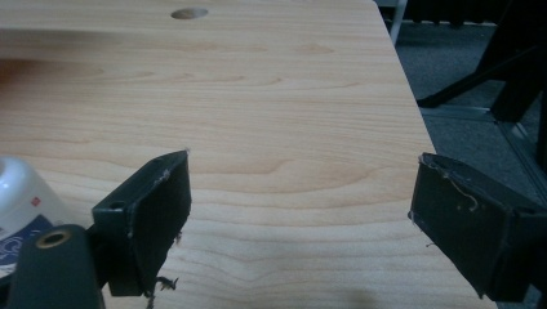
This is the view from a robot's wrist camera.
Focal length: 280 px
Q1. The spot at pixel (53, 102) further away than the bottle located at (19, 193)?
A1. Yes

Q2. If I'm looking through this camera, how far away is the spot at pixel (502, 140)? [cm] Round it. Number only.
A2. 107

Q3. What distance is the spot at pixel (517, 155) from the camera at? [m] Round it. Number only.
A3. 1.01

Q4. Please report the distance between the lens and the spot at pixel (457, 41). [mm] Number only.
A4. 1767

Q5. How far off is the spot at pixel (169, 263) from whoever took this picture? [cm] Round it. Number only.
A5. 13

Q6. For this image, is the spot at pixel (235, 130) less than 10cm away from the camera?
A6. No

